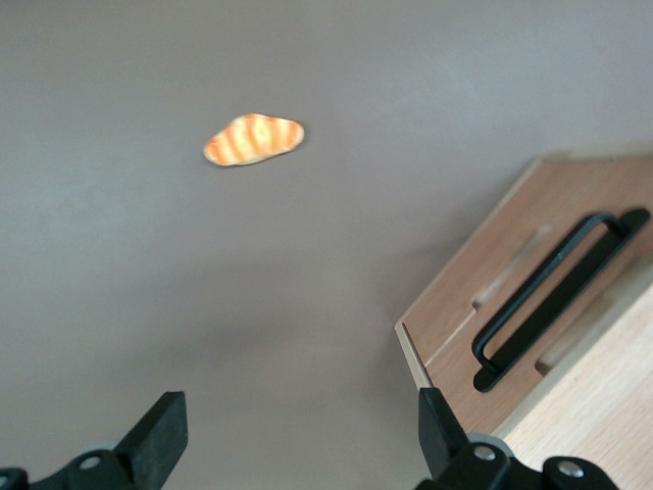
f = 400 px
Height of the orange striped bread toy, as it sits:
38 mm.
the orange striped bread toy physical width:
62 mm.
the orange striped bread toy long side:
135 mm.
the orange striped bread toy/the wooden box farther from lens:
The orange striped bread toy.
